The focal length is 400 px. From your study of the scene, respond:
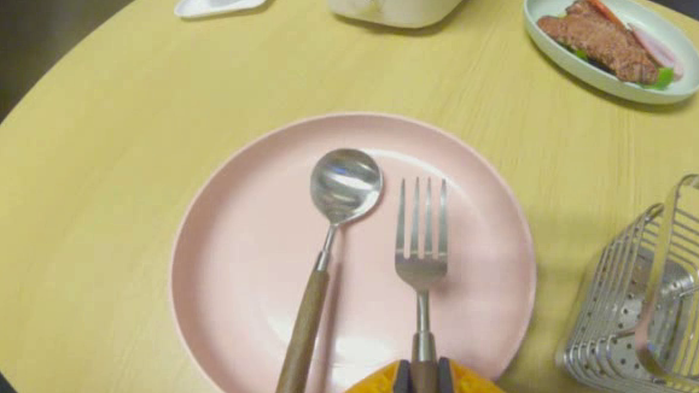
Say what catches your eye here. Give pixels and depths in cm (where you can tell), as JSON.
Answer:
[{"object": "wooden-handled spoon", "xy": [324, 268], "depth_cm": 21.5}, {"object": "wire cutlery holder", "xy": [688, 298]}, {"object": "pink plate", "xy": [254, 244], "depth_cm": 24.5}, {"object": "fork", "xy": [421, 244]}, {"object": "yellow tabletop", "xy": [73, 183]}]

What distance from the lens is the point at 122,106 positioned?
36.4 cm

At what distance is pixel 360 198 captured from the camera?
0.246 meters

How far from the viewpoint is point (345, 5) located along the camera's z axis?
343 millimetres

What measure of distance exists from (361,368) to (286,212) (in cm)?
11.9

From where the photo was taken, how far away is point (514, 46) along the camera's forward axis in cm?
32.8

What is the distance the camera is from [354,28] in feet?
1.206

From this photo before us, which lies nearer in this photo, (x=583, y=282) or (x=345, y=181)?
(x=583, y=282)

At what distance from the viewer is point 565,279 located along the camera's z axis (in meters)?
0.210

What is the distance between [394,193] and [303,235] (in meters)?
0.065

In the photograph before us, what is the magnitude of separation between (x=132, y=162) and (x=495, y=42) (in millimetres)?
357

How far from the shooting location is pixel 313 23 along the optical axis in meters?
0.383

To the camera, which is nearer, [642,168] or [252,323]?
[252,323]

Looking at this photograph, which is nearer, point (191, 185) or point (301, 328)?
point (301, 328)

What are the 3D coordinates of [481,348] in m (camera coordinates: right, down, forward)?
(0.066, 0.092, 0.184)

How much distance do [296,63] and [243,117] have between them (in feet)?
0.266

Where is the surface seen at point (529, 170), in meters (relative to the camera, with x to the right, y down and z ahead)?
(0.124, -0.022, 0.255)

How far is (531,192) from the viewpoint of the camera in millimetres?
245
